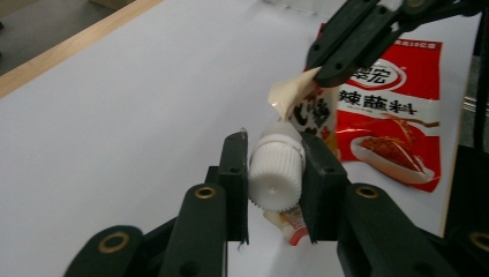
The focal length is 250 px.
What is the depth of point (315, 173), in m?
0.080
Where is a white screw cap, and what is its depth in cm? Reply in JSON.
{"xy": [277, 165], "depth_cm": 8.5}
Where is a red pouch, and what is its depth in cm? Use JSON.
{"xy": [388, 124], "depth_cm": 24.6}
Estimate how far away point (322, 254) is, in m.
0.201
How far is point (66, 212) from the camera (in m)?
0.229
